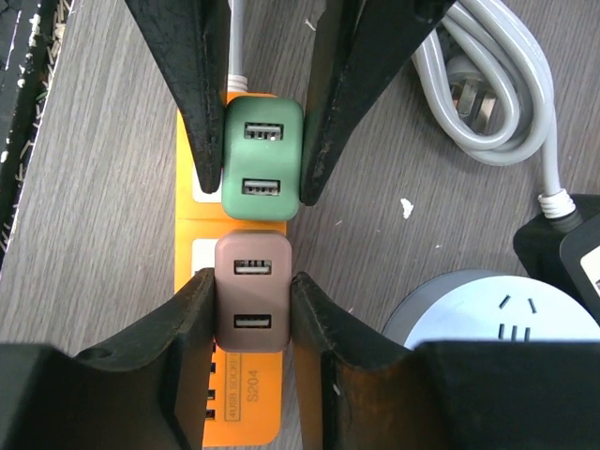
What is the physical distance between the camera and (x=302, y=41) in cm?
20.7

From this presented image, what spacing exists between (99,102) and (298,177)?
127 millimetres

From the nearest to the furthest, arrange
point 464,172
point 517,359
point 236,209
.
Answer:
1. point 517,359
2. point 236,209
3. point 464,172

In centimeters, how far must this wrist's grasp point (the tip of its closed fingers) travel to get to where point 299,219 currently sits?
6.9

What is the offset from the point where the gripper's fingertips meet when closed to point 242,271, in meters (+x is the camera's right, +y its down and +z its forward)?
(-0.001, -0.005, -0.017)

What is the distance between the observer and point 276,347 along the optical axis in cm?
13.4

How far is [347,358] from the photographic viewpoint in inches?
2.80

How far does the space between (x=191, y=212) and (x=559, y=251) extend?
0.172 m

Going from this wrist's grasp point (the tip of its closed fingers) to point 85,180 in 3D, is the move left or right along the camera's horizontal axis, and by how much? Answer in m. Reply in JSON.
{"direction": "left", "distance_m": 0.088}

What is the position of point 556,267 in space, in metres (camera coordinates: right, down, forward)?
(0.124, 0.021, 0.208)

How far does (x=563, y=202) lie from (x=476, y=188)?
4.0 cm

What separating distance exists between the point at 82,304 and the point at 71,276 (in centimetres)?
1.5

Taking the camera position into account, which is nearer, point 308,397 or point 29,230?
point 308,397

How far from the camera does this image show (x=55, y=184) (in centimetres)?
18.8

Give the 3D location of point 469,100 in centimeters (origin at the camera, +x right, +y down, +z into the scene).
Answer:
(7.9, -5.8, 19.9)

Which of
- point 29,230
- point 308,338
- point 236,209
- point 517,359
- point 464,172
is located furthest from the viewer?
point 464,172

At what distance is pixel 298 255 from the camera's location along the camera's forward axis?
21.2cm

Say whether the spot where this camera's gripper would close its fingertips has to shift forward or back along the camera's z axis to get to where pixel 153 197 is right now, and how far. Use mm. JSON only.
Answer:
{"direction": "forward", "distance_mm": 49}

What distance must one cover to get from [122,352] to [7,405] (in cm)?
4.5

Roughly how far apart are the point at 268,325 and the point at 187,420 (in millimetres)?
53

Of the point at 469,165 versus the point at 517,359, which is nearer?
the point at 517,359

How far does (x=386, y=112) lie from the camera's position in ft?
0.709

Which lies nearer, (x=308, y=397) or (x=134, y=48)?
(x=308, y=397)

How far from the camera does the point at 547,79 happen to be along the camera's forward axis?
174 millimetres

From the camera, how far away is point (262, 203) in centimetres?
12.5

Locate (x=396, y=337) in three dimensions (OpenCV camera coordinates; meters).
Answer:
(0.046, 0.055, 0.203)

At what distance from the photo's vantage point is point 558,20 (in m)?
0.230
